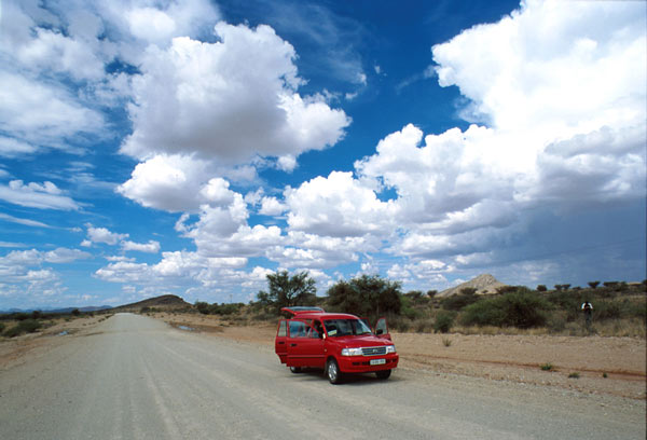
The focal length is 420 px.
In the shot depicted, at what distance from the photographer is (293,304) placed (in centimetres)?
4925

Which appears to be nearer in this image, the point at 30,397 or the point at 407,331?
the point at 30,397

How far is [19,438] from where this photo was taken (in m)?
6.84

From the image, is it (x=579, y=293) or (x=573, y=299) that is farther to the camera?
(x=579, y=293)

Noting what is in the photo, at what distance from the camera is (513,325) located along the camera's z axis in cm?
2620

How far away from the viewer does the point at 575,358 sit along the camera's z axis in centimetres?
1454

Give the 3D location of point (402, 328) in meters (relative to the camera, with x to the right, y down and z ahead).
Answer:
(5.82, 7.96, 30.67)

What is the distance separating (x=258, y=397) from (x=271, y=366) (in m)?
5.77

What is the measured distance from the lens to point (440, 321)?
92.2 ft

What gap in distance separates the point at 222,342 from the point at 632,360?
21441 millimetres

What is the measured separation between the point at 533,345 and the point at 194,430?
16.2 metres

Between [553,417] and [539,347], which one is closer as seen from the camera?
[553,417]

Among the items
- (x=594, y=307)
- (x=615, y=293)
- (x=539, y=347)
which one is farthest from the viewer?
(x=615, y=293)

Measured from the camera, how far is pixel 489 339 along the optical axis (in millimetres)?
21516

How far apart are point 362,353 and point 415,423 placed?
3.76 m

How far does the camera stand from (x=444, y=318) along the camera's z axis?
2823cm

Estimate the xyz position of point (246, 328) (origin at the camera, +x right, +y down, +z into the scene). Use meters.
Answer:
(-8.69, 12.22, 47.06)

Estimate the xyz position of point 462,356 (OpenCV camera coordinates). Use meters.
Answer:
(5.64, 5.55, 17.00)

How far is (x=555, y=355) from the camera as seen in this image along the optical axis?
15.6 metres

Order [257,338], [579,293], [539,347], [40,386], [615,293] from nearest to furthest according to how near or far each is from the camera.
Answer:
[40,386]
[539,347]
[257,338]
[579,293]
[615,293]

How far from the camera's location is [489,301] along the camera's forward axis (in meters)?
28.9

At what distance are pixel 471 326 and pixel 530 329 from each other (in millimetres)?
4982

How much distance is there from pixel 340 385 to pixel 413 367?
4178 millimetres
